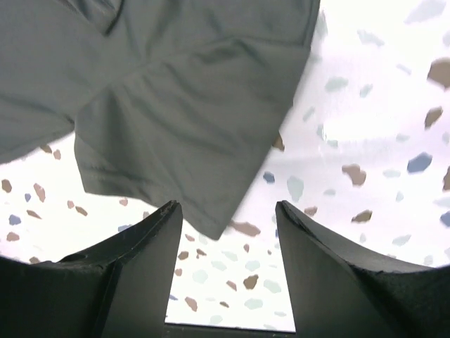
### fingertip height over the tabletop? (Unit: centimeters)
6.9 centimeters

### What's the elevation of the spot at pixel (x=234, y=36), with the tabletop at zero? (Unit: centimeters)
0.0 centimeters

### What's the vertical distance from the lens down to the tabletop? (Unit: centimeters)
19.5 centimeters

